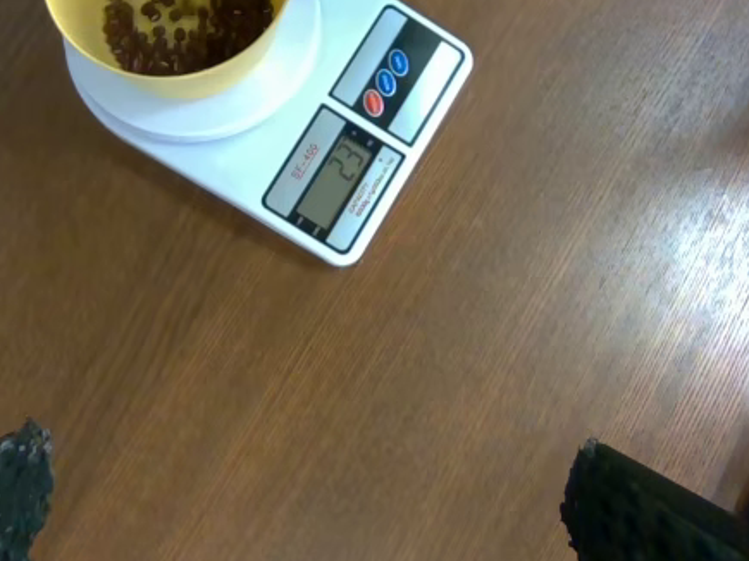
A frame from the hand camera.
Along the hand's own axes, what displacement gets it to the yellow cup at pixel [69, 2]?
Left by 11.9 cm, then up by 7.1 cm, then forward by 22.5 cm.

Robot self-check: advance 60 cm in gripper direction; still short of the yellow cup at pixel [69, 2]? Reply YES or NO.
NO.

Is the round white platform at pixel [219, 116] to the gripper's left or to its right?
Left.

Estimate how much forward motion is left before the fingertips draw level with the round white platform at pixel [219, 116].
23.3 cm.

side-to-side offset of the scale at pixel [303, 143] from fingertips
Left by 0.7 cm.

